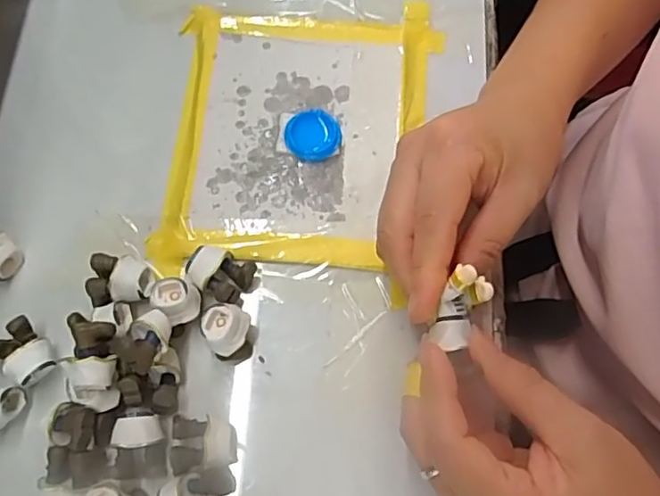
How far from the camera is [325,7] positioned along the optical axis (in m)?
0.354

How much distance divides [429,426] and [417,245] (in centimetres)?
7.0

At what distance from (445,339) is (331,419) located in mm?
76

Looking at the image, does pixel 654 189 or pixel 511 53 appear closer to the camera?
pixel 654 189

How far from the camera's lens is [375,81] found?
1.097ft

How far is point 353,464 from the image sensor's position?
0.273 meters

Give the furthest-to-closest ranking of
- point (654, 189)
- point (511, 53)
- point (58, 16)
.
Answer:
point (58, 16) > point (511, 53) > point (654, 189)

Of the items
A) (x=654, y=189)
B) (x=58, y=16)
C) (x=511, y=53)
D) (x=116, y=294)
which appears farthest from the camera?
(x=58, y=16)

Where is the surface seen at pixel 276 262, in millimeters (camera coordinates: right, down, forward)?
(-27, 7, 300)

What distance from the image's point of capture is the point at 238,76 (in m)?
0.335

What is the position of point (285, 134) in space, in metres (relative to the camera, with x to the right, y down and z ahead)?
(-0.024, -0.061, 0.318)

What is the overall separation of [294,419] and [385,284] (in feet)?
0.258

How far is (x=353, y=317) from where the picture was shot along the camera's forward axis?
0.292m

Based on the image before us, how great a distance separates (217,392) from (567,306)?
8.21 inches

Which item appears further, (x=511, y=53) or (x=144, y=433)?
(x=511, y=53)

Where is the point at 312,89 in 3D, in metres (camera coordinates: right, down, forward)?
(-0.010, -0.089, 0.333)

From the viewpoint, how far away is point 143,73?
340 mm

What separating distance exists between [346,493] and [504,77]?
216 mm

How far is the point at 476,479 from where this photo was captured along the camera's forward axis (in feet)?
0.686

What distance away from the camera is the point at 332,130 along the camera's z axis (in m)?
0.317

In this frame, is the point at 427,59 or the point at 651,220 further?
the point at 427,59

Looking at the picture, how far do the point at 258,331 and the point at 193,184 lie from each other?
0.282ft

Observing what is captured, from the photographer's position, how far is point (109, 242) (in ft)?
1.004
